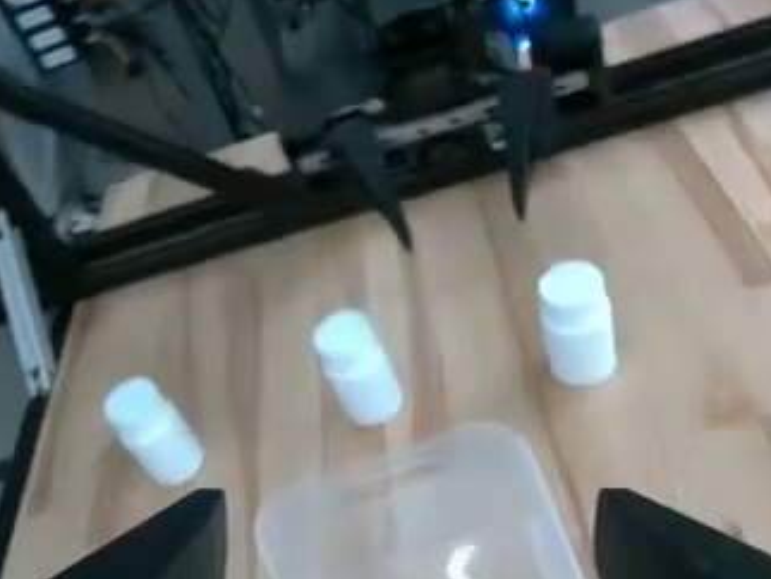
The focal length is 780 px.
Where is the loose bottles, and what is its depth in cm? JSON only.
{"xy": [575, 319], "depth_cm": 43.4}
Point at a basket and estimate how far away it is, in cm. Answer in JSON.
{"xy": [312, 546], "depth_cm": 45.4}
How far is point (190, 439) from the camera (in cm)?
51.7
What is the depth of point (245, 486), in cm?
50.0
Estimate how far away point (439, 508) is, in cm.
44.4
